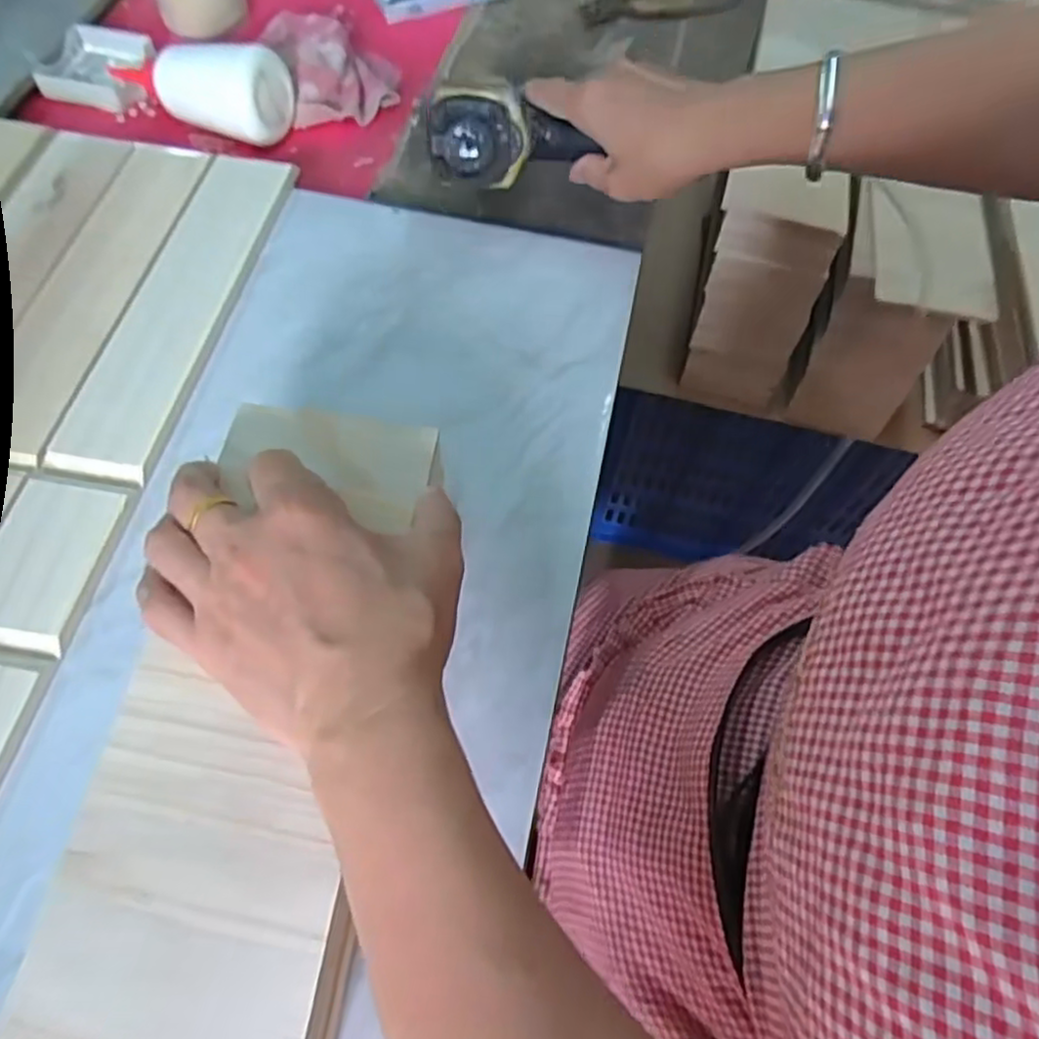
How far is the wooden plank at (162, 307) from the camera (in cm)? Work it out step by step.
Opposite edges: (249, 160), (87, 478)
True size: about 22.8 cm
Size in pixels = sqrt((249 - 87)^2 + (478 - 160)^2) = 357 px
Focal length: about 700 px
Distance = focal length * true size / size in pixels = 700 * 22.8 / 357 = 44.7 cm
